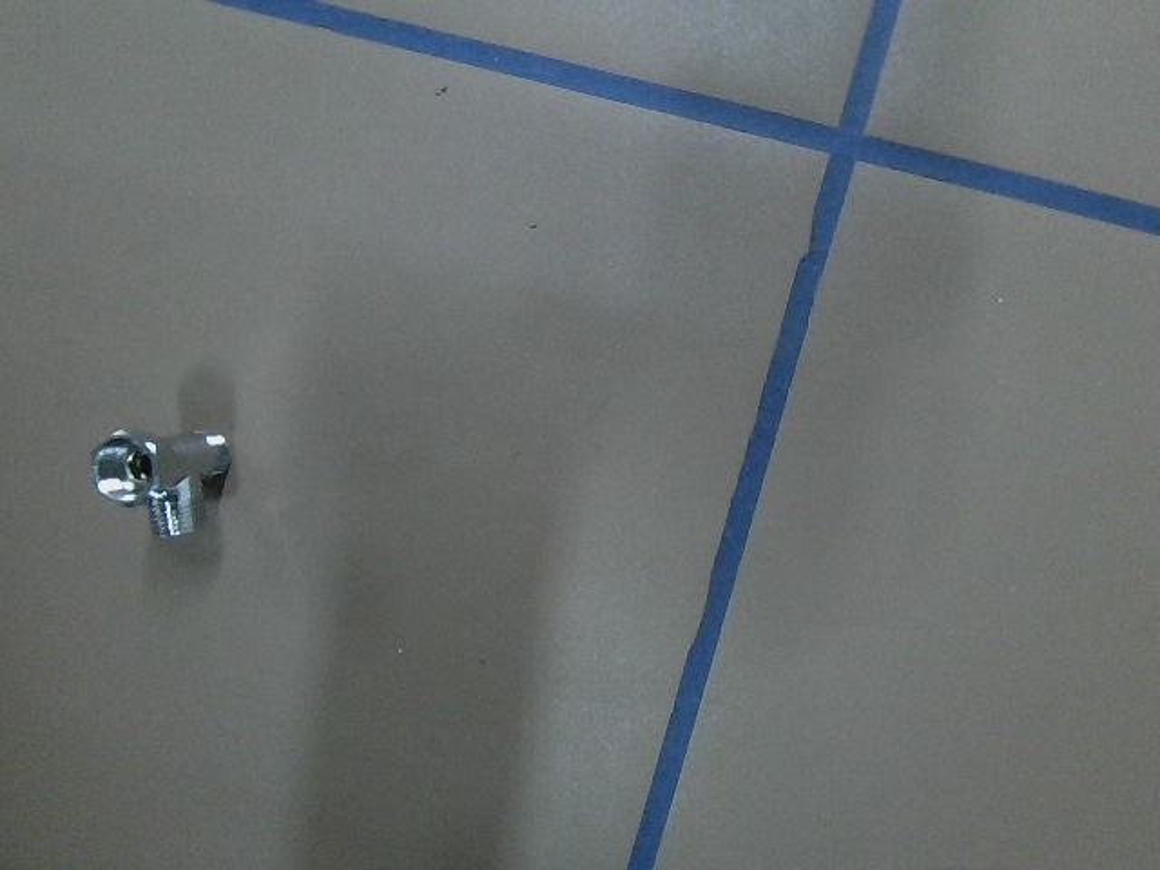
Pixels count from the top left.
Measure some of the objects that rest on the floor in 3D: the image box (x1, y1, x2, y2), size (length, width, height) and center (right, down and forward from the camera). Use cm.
1. chrome metal pipe fitting: [92, 430, 232, 538], [4.0, 2.4, 5.5], [-15.5, 1.8, 31.9] cm

